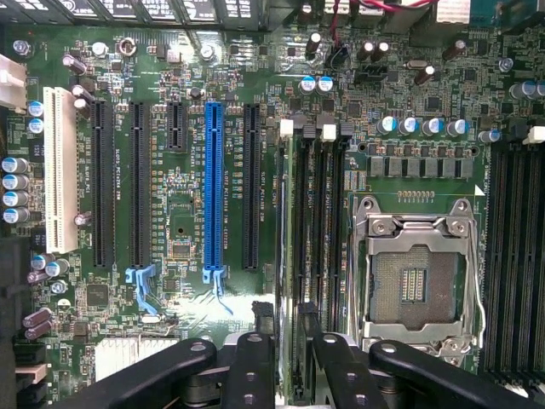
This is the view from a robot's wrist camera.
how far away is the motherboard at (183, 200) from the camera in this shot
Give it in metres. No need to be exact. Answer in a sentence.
The motherboard at (183, 200) is at a depth of 0.19 m.
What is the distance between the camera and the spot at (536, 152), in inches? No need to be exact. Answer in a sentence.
Seen from the camera, the spot at (536, 152) lies at a depth of 8 in.
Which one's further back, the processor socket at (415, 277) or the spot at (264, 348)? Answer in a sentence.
Given the processor socket at (415, 277) and the spot at (264, 348), the farther one from the lens is the processor socket at (415, 277).
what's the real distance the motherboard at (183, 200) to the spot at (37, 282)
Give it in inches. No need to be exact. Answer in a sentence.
The vector from the motherboard at (183, 200) to the spot at (37, 282) has a length of 4 in.
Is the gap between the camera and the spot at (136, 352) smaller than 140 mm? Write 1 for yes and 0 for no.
0
